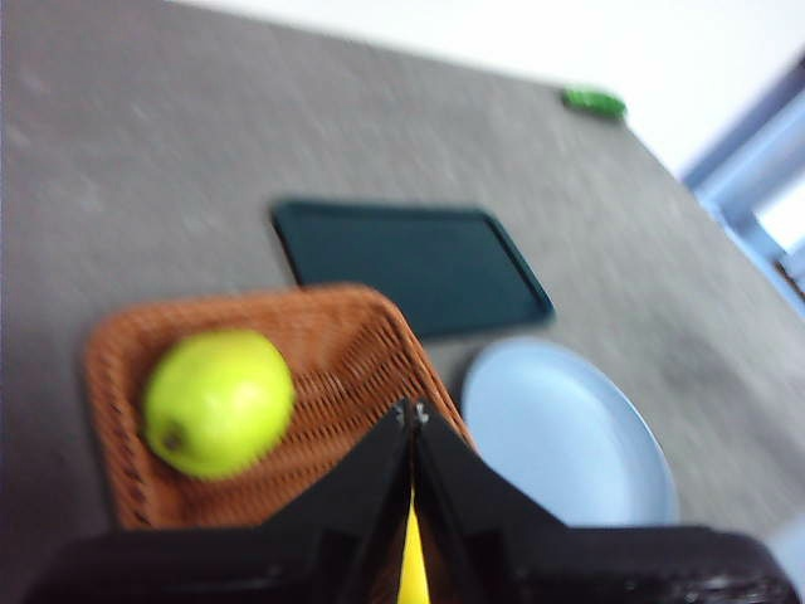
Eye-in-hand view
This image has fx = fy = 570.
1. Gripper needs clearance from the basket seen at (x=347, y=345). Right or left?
right
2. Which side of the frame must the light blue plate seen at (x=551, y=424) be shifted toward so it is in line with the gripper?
left
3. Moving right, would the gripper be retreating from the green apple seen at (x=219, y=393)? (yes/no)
yes
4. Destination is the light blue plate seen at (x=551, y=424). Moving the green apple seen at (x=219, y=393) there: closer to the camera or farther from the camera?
farther
